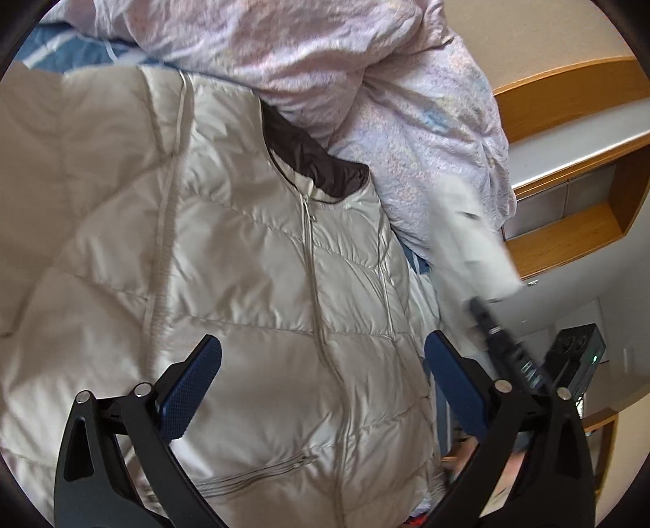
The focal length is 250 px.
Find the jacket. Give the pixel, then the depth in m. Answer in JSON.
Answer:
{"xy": [252, 284], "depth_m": 0.180}

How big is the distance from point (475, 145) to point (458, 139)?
1.62 inches

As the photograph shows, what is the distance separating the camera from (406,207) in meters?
0.43

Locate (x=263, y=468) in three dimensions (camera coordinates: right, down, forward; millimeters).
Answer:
(-38, 126, 113)

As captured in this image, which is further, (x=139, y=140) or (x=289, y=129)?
(x=289, y=129)

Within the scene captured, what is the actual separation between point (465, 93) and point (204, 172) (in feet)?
1.30

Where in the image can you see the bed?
(61, 53)

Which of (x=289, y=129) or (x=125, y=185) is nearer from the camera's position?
(x=125, y=185)

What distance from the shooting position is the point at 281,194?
0.816 feet

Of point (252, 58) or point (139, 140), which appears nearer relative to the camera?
point (139, 140)

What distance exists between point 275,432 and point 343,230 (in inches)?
9.79

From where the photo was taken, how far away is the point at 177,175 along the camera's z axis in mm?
156

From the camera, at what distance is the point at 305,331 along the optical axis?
205 mm

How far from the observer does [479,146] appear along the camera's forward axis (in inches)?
14.26

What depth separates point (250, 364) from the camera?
14.0cm

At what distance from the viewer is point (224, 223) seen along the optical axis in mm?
176

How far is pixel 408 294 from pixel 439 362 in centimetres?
33.3

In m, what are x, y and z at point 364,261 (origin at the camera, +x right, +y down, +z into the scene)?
(0.055, -0.003, 0.339)

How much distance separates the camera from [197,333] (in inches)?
5.12
